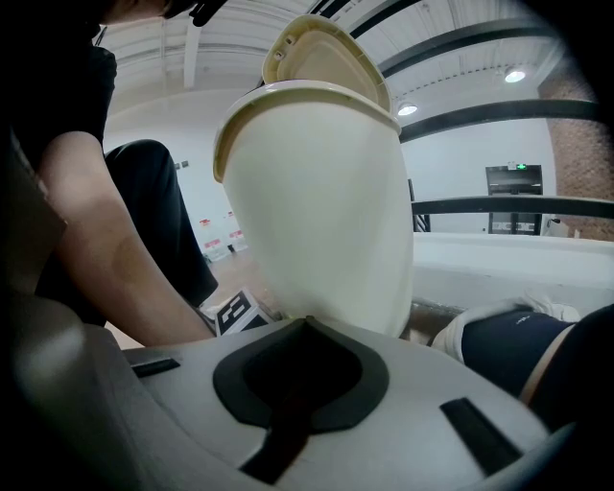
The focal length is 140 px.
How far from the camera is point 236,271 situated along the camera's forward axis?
3.458 feet

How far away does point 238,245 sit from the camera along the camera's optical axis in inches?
77.08

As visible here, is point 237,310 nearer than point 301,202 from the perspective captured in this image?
No

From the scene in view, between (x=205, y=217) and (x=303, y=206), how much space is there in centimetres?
220.1

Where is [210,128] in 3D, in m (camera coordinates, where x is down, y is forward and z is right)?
(-1.784, 1.644, -1.492)

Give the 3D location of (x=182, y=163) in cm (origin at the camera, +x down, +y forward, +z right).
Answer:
(-113.6, 153.6, -177.2)

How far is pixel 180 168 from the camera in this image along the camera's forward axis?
1.532 metres

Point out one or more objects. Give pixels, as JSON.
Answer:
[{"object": "lid", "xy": [320, 57]}]

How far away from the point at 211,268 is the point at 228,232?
0.619 m

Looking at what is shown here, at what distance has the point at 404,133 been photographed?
9.47 inches

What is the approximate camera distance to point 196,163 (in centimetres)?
163.7

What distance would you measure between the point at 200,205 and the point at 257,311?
2.216 m

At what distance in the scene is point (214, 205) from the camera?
5.977 ft

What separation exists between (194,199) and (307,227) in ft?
7.540

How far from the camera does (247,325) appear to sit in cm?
14.1

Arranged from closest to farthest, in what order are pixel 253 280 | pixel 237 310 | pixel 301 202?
pixel 301 202 → pixel 237 310 → pixel 253 280

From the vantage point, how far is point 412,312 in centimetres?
30.0
